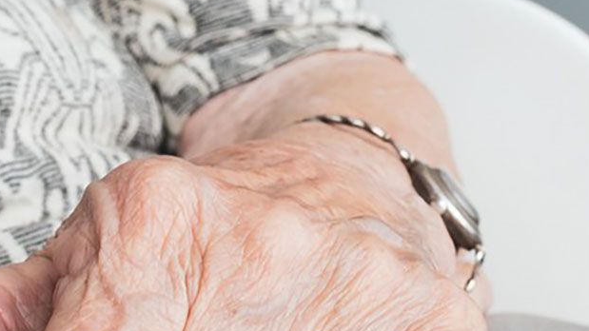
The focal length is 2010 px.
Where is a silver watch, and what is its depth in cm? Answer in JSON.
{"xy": [431, 192], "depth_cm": 44.5}
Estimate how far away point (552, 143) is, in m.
0.54
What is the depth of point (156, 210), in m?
0.36
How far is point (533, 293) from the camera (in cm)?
53.9
